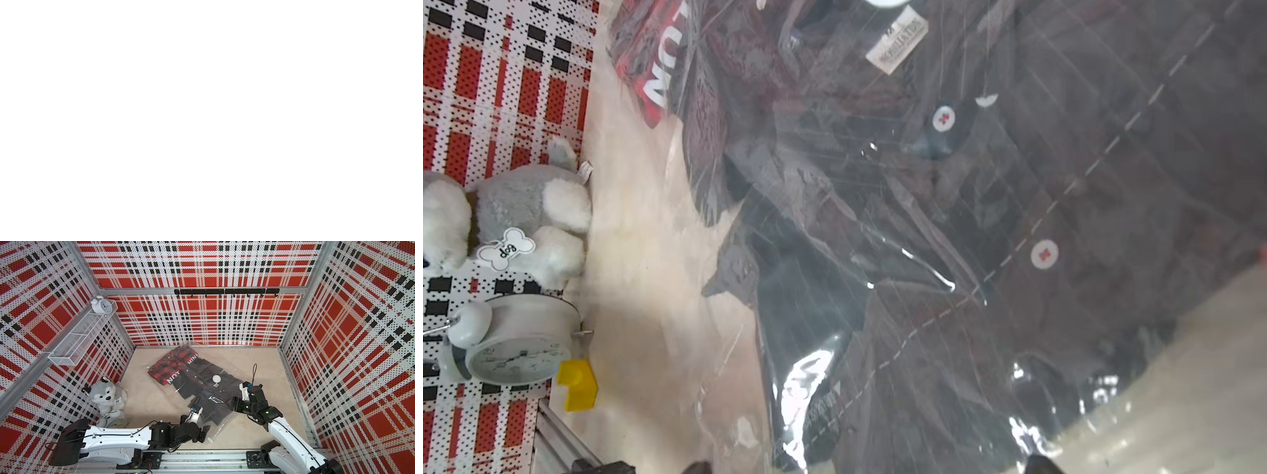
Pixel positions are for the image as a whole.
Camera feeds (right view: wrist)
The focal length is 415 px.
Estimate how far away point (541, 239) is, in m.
0.55
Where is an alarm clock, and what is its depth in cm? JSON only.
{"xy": [519, 342], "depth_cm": 48.4}
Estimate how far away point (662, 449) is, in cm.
39.0
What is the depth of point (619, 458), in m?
0.45
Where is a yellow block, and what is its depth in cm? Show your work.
Pixel: (578, 385)
Endpoints: (570, 360), (584, 410)
Size in pixels = √((584 - 570)² + (410 - 360)²) = 52 px
Actual size ≈ 6.2 cm
Distance = focal length × actual size / size in pixels = 415 × 6.2 / 52 = 49.5 cm
